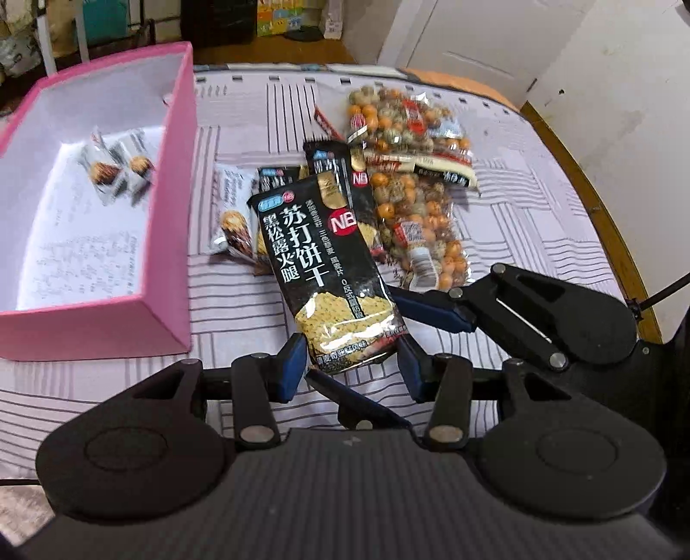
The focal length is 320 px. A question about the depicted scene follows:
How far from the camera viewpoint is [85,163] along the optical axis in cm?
24.6

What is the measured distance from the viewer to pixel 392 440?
0.198ft

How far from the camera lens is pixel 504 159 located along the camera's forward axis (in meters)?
0.432

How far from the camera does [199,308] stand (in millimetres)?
232

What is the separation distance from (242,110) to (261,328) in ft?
0.904

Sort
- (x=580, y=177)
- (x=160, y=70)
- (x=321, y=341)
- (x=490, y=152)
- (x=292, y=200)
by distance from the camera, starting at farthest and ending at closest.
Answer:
(x=580, y=177) > (x=490, y=152) > (x=160, y=70) > (x=292, y=200) > (x=321, y=341)

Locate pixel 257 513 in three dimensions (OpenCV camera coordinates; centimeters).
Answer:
(-1.5, 4.2, 4.1)

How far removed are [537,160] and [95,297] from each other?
2.079ft

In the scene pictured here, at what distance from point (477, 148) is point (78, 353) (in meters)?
0.519

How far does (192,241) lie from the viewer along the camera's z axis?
10.11 inches

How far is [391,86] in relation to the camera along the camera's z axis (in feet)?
1.485

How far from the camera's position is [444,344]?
262 mm

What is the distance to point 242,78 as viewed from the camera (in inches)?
15.29

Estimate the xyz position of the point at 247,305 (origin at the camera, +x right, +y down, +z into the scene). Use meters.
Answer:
(-0.080, 0.030, 0.243)

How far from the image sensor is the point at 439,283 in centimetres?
27.5

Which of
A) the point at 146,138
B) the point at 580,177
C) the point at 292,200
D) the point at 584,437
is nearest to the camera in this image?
the point at 584,437

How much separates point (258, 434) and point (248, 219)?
0.222 m

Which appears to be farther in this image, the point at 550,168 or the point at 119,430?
the point at 550,168

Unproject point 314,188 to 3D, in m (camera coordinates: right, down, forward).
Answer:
(-0.018, -0.042, 0.166)

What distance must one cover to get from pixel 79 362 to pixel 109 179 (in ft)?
0.570

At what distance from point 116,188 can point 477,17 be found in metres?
1.457

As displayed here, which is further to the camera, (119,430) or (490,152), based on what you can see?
(490,152)

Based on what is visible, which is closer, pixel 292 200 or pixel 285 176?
pixel 292 200
